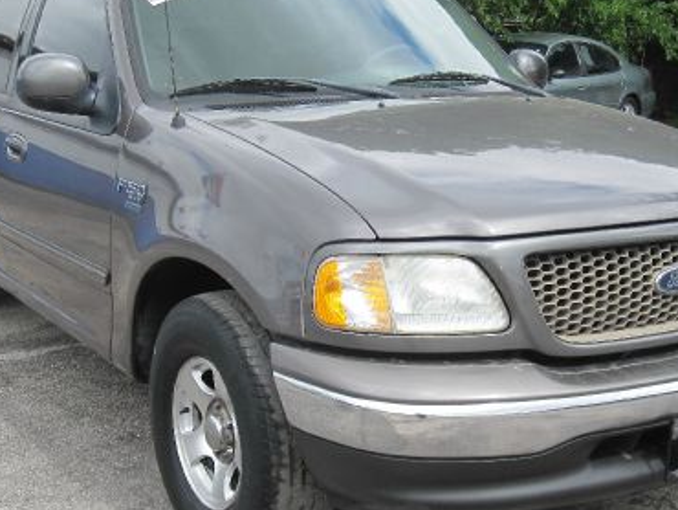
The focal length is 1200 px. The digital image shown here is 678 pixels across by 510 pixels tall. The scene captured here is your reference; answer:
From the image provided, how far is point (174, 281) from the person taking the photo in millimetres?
3892

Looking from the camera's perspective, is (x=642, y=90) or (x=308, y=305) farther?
(x=642, y=90)

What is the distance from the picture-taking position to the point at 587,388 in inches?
120

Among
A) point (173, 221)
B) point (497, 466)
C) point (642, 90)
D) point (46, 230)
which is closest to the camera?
point (497, 466)

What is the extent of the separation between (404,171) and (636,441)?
3.15ft

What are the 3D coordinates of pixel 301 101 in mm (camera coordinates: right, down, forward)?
(-127, -518, 4062)

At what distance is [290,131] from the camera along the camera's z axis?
11.9ft

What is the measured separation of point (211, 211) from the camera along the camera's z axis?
11.4 ft

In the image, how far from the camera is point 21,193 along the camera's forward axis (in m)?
4.78

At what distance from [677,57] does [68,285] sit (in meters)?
18.0

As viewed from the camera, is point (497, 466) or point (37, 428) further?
point (37, 428)

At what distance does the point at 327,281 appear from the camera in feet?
10.1

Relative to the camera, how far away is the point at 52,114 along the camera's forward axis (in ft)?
14.9

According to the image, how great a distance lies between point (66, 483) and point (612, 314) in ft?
7.03

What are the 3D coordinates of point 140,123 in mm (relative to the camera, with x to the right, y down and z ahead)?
(-658, -433, 3960)

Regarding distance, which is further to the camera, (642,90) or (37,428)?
(642,90)

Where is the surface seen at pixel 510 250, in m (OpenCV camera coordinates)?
(0.44, -0.01, 3.05)

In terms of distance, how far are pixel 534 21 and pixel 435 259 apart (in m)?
17.0

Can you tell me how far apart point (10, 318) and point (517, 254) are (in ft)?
14.2

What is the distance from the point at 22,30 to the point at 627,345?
10.2 feet

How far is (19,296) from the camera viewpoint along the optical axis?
5104mm

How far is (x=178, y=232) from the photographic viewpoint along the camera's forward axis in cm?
358

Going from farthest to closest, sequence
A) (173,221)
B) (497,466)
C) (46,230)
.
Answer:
1. (46,230)
2. (173,221)
3. (497,466)
